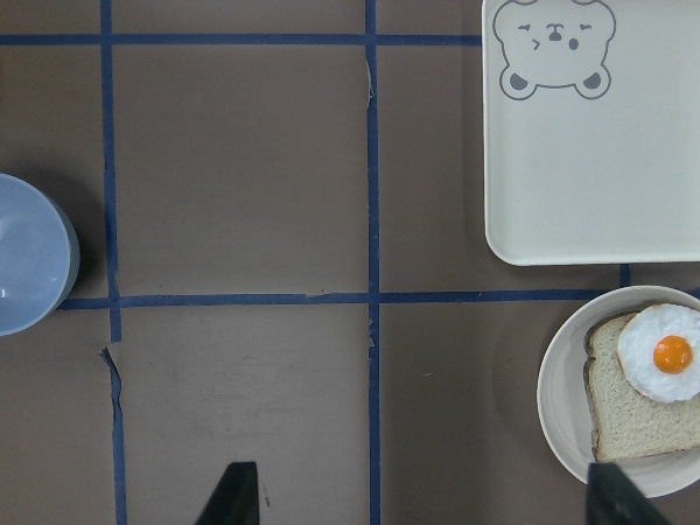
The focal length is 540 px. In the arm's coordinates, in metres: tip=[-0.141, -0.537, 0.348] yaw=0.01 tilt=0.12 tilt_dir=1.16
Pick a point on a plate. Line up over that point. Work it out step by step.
Plate: pixel (659, 475)
Going straight down, the gripper lands at: (375, 341)
Gap right in the picture ≈ 0.264 m
Gap up in the picture ≈ -0.132 m
Picture right, in the arm's axes = (cos(yaw), sin(yaw)) = (cos(0.01), sin(0.01)) = (1.000, 0.010)
Picture up, in the arm's axes = (-sin(yaw), cos(yaw)) = (-0.010, 1.000)
Move = gap right × picture right + gap up × picture up = 0.264 × (1.000, 0.010) + (-0.132) × (-0.010, 1.000) = (0.265, -0.129) m
New position = tip + move = (-0.141, -0.537) + (0.265, -0.129) = (0.124, -0.666) m
Length of the move = √(0.265² + (-0.129)²) = 0.295 m
Lined up to begin with (within 0.02 m)? 0.295 ≥ 0.02, so no
